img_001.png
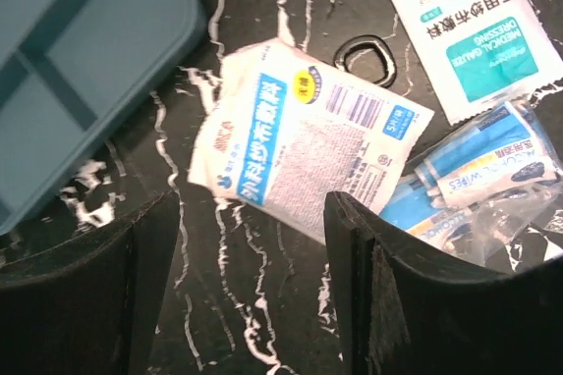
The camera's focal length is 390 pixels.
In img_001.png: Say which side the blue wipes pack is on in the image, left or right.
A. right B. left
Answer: A
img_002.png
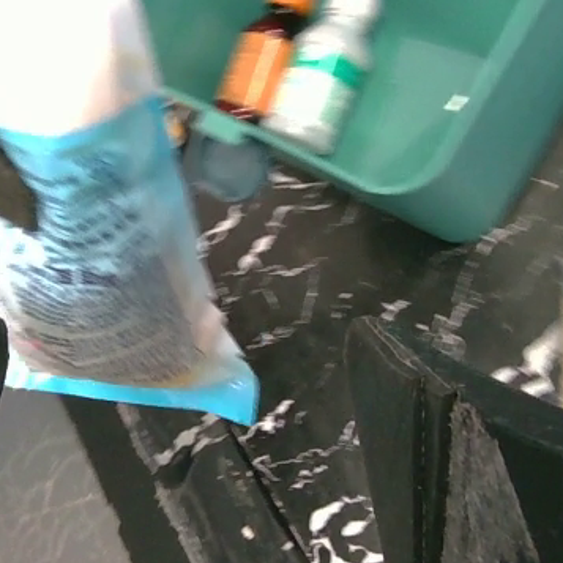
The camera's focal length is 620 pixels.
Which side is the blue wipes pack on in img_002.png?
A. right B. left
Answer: B
